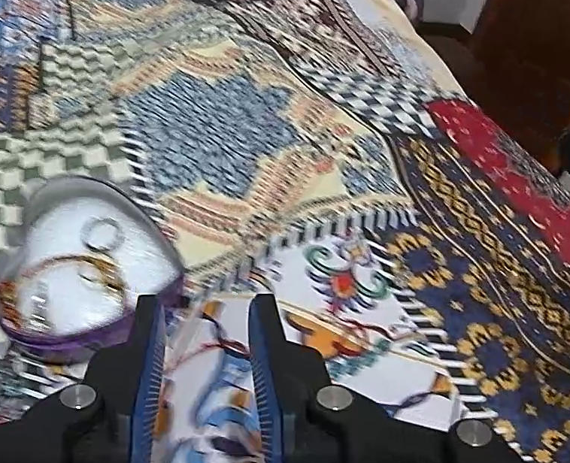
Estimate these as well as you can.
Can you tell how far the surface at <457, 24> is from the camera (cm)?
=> 206.9 centimeters
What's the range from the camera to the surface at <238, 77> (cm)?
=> 36.4 centimeters
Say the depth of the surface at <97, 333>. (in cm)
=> 20.0 centimeters
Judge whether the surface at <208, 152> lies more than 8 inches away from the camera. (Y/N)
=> Y
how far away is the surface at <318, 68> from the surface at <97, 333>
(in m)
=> 0.338 meters
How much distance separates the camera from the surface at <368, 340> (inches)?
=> 8.5 inches
